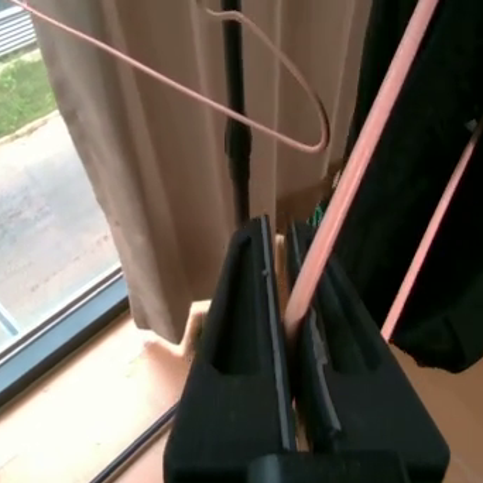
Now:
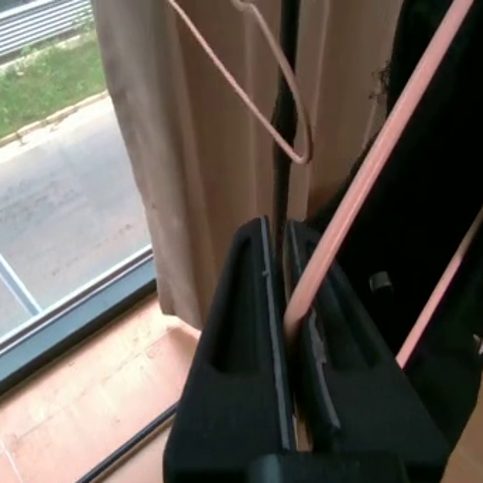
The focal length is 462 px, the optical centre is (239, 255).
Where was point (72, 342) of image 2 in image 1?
[55, 358]
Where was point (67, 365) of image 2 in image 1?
[50, 381]
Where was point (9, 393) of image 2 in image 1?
out of view
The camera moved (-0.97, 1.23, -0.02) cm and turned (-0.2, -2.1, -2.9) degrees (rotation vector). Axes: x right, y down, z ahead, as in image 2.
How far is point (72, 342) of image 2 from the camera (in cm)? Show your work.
Match in image 1: (55, 358)
Lens distortion: small
With the camera's turn undone = (55, 358) rotated by (0.2, 2.1, 2.9) degrees = (70, 346)
Shift in y = 346 − 342 = 4 px, too small to triangulate
Depth ≈ 141.0 cm
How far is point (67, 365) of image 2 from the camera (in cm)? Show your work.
Match in image 1: (50, 381)
Lens distortion: small
With the camera's turn undone = (50, 381) rotated by (0.2, 2.1, 2.9) degrees = (64, 368)
Shift in x = 64 − 67 = -3 px, too small to triangulate
Depth ≈ 137.7 cm
